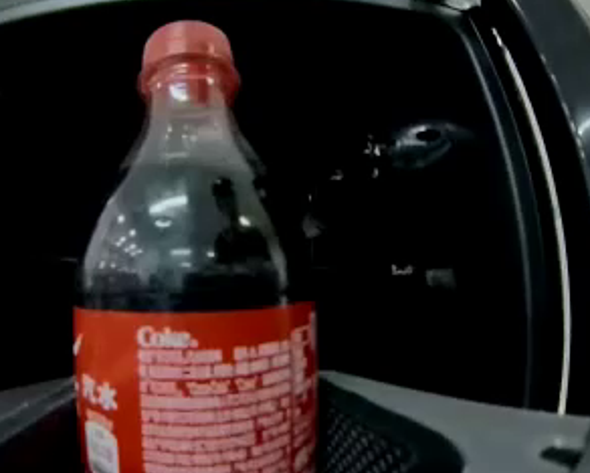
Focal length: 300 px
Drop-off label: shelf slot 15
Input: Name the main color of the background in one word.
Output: Black
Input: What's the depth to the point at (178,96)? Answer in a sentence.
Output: It's roughly 7.8 cm from the lens.
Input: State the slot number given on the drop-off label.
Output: Slot 15
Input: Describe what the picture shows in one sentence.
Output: A partly filled plastic Coke bottle with a red cap and red label stands in front of a dark, reflective background.
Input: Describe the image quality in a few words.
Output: Dark and somewhat blurry
